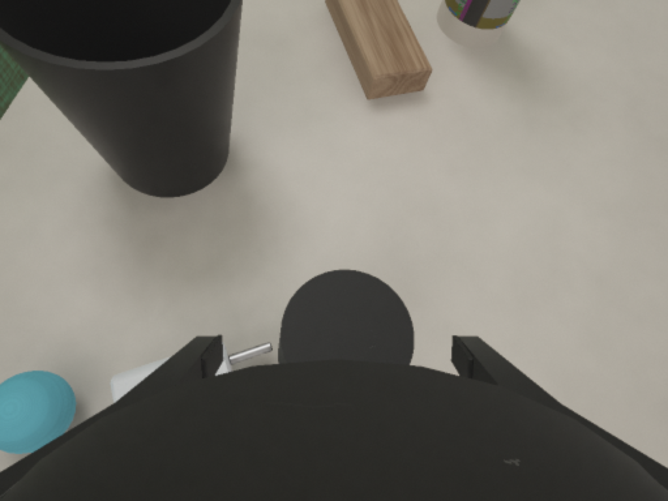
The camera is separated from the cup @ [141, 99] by 15 cm.
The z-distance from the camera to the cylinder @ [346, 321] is 17 cm.
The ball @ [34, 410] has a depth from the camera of 15 cm.
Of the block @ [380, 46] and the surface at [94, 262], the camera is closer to the surface at [94, 262].
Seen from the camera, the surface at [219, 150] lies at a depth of 21 cm.
